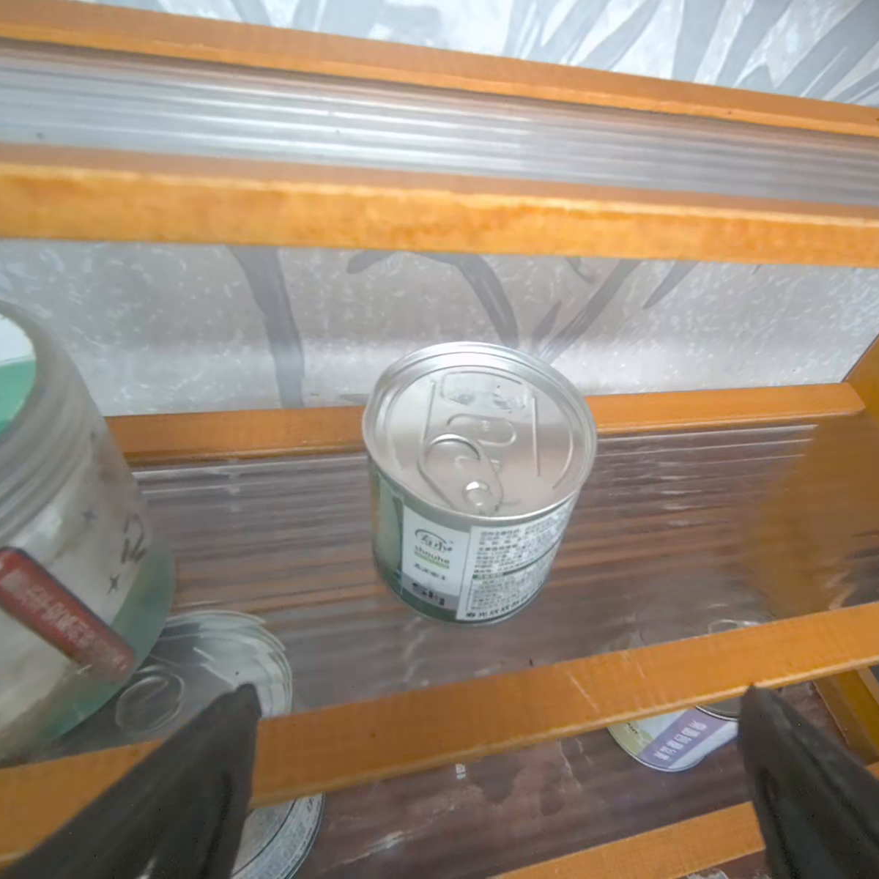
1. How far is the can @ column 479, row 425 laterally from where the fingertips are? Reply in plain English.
Estimate: 0.5 cm left.
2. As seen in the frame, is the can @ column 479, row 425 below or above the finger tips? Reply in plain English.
The can @ column 479, row 425 appears above the finger tips in the frame.
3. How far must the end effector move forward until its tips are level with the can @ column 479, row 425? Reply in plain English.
8.2 cm from the fingertips.
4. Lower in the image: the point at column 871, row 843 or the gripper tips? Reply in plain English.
In the image, the point at column 871, row 843 appears lower than the gripper tips.
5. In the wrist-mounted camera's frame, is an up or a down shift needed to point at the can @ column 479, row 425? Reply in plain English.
Up, in its own frame.
